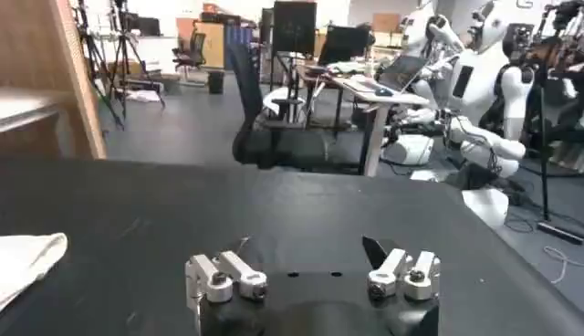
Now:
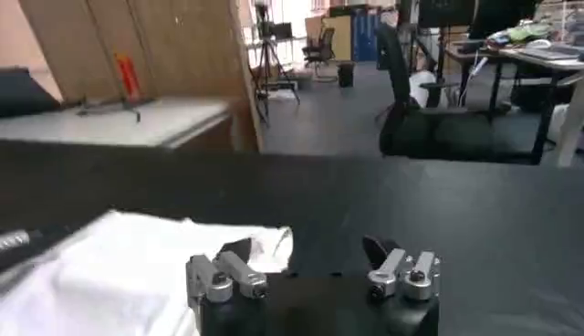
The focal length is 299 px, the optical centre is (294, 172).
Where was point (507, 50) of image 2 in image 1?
[337, 79]
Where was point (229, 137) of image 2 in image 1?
[54, 135]
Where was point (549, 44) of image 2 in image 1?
[364, 79]
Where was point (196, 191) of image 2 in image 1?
out of view
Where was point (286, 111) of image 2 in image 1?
[149, 114]
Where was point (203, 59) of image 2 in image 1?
[19, 42]
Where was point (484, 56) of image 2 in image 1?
[323, 81]
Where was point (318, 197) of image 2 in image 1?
[115, 199]
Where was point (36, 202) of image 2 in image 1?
out of view
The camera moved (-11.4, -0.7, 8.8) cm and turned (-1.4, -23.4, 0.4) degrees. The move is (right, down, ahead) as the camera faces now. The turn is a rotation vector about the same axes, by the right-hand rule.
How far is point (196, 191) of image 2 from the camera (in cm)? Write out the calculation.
Match in image 1: out of view, so can't triangulate
Depth by eye ≈ 53.8 cm
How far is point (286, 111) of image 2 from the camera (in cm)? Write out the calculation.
Match in image 1: (149, 114)
Lens distortion: small
Corrected for the turn = (149, 114) rotated by (1.4, 23.4, -0.4) degrees = (280, 113)
Shift in x = 280 - 286 = -6 px, too small to triangulate
Depth by eye ≈ 410.0 cm
